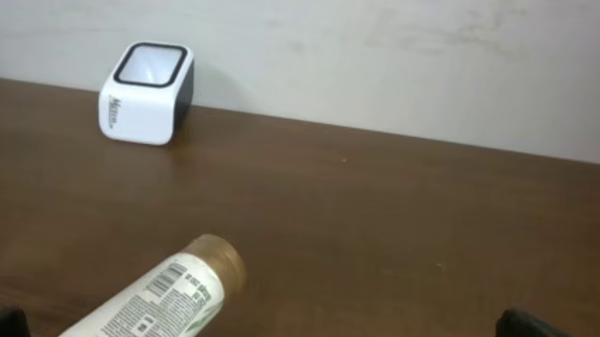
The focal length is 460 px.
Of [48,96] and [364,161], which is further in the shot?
[48,96]

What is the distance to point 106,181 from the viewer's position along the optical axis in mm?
448

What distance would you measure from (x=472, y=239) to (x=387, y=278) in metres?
0.111

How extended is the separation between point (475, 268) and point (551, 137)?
11.76 inches

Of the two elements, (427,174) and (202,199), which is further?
(427,174)

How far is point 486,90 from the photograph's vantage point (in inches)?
23.32

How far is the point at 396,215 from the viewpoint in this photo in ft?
1.505

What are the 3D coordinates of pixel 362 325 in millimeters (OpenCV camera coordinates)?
(43, 110, 327)

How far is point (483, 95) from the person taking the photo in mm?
596

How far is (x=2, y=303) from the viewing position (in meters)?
0.299

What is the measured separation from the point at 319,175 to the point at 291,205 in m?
0.071

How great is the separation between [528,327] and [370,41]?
528 mm

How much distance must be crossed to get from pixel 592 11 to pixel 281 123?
377 millimetres

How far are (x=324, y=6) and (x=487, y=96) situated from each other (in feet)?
0.768

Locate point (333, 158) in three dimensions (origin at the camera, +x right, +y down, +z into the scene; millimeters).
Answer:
(39, -12, 547)

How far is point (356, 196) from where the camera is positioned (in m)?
0.480

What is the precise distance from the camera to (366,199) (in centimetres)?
47.6

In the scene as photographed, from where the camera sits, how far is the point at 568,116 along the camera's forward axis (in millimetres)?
597

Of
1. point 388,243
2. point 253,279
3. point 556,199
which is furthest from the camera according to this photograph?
point 556,199

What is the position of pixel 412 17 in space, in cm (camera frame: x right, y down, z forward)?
(13.4, -18.1, 56.1)

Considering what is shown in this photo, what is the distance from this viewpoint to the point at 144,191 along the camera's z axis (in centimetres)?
44.1

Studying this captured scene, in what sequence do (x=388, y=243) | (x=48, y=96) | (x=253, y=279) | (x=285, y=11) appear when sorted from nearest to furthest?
(x=253, y=279)
(x=388, y=243)
(x=285, y=11)
(x=48, y=96)

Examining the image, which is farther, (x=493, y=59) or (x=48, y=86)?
(x=48, y=86)
